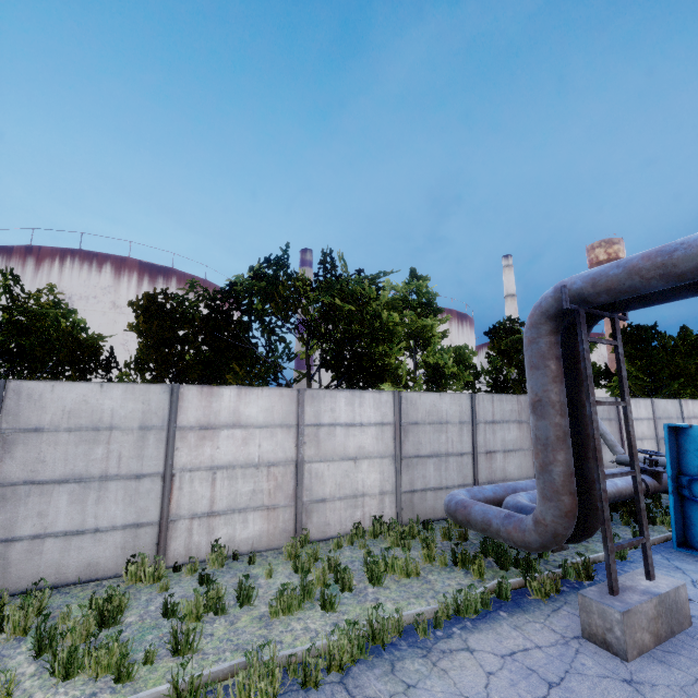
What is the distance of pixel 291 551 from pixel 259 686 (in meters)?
3.85

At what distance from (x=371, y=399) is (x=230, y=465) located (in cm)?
403

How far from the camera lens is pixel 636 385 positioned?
22.5 metres

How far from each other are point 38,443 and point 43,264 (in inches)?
2796

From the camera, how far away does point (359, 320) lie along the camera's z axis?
42.1 ft

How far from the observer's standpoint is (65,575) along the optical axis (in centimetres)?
642

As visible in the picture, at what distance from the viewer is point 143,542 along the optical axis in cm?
702

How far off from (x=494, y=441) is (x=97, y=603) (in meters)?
10.8

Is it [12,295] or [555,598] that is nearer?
[555,598]

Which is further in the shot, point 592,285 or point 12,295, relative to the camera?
point 12,295

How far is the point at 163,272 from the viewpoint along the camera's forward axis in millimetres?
66875

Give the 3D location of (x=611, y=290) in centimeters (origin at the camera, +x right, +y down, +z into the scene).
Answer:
(386, -86, 514)

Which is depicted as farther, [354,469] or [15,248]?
[15,248]

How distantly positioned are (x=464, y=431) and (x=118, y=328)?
219 ft

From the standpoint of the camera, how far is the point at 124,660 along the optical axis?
416cm

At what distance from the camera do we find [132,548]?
6926 millimetres

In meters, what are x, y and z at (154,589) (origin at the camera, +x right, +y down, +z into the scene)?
(-3.52, 4.34, 6.30)

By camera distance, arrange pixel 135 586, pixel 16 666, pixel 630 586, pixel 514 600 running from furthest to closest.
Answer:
pixel 135 586
pixel 514 600
pixel 630 586
pixel 16 666

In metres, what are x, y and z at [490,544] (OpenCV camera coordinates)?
(3.11, 4.31, 7.68)

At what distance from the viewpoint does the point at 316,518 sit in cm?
865

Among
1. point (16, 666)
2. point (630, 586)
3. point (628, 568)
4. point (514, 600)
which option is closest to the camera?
point (16, 666)

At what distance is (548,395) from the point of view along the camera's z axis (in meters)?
5.87

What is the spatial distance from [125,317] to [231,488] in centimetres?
6584
